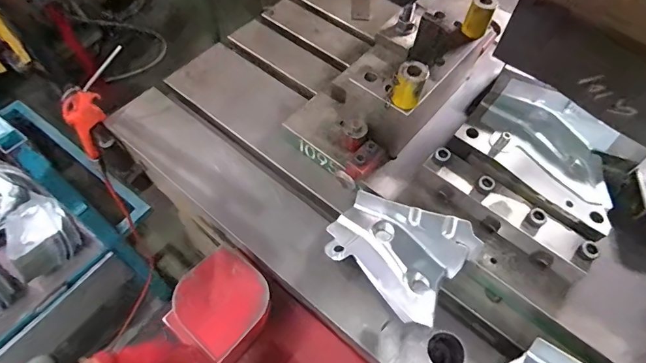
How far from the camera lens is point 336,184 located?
2.117 ft

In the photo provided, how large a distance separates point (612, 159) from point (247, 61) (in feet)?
2.12

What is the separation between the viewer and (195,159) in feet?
2.30

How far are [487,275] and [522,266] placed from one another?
51 mm

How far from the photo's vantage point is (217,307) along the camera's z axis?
0.55 meters

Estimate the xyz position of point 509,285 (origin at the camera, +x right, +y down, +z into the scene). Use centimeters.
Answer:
(26.0, 14.5, 54.5)

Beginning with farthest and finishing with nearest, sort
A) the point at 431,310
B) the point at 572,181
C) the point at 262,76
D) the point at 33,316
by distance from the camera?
the point at 33,316 > the point at 262,76 > the point at 572,181 > the point at 431,310

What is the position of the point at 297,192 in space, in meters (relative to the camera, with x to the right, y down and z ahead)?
(-0.043, 0.019, 0.664)

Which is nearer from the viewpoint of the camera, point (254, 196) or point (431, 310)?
point (431, 310)

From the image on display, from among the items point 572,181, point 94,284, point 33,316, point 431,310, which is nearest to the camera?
point 431,310

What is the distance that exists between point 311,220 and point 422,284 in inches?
7.86

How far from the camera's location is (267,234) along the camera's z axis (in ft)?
2.08

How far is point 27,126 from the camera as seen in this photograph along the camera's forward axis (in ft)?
3.64

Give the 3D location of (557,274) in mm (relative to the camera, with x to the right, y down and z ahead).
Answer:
(327, 129, 545)

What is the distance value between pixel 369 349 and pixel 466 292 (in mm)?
175

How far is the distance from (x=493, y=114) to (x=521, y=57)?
194mm

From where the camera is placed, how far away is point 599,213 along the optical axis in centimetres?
54.1

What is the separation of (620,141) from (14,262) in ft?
3.70

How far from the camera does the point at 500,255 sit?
55.5 centimetres

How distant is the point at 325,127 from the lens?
671 mm

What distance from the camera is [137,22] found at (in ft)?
6.60

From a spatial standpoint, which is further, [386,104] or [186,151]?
[186,151]

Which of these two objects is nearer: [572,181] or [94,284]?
[572,181]
